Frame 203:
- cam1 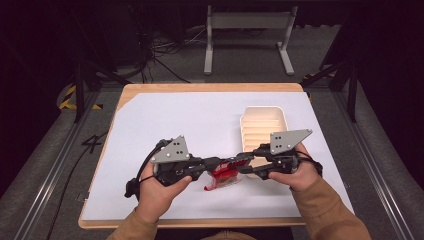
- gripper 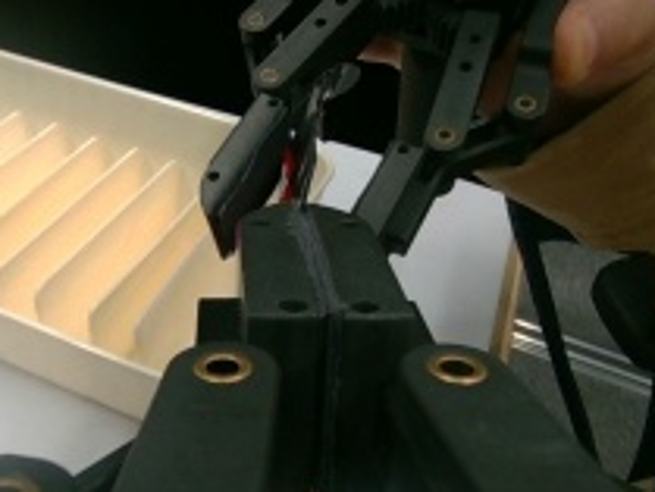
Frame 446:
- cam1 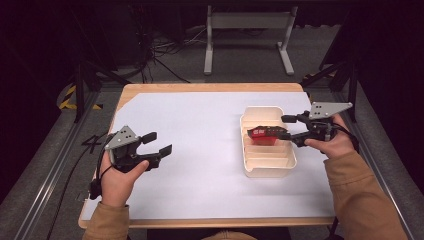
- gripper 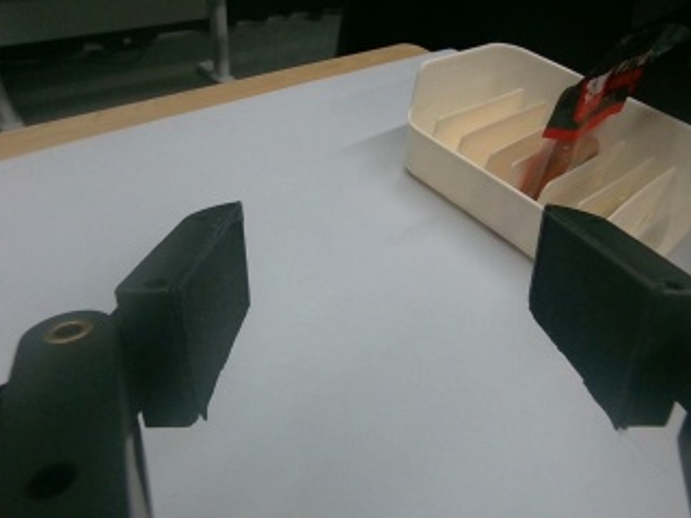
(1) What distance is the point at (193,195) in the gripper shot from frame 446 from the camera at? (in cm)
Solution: 36.9 cm
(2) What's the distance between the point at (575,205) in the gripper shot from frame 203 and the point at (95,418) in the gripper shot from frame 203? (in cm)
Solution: 23.1 cm
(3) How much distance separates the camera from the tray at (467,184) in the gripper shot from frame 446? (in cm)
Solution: 36.4 cm
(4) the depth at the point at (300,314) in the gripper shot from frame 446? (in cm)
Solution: 29.7 cm
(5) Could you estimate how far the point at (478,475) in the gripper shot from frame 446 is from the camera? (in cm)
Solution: 23.5 cm
